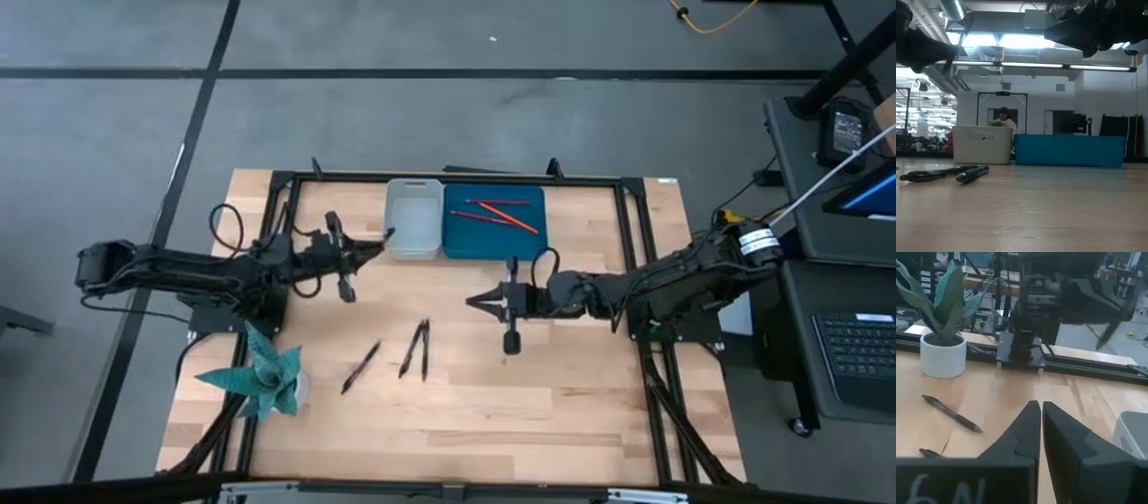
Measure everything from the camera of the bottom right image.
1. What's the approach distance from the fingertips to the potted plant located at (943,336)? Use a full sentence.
The axial distance from the jaws to the potted plant located at (943,336) is 37.8 centimeters.
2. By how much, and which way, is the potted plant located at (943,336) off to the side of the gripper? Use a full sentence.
The sideways correction needed to align the end effector with the potted plant located at (943,336) is 15.9 centimeters left.
